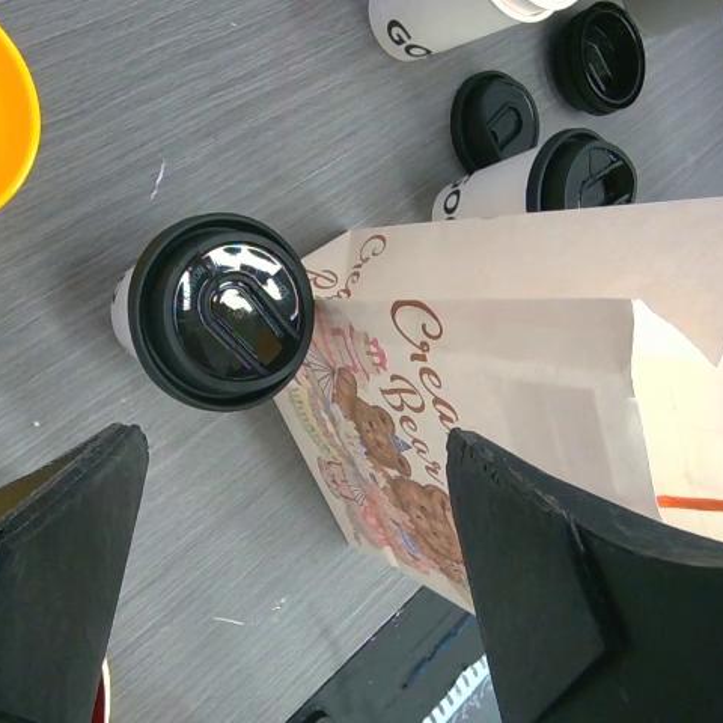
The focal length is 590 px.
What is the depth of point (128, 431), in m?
0.137
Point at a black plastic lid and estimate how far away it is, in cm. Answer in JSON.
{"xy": [220, 294], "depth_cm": 25.3}
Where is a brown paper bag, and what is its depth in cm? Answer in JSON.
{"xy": [598, 339], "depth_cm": 16.7}
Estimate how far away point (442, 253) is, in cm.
30.5
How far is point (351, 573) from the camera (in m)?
0.452
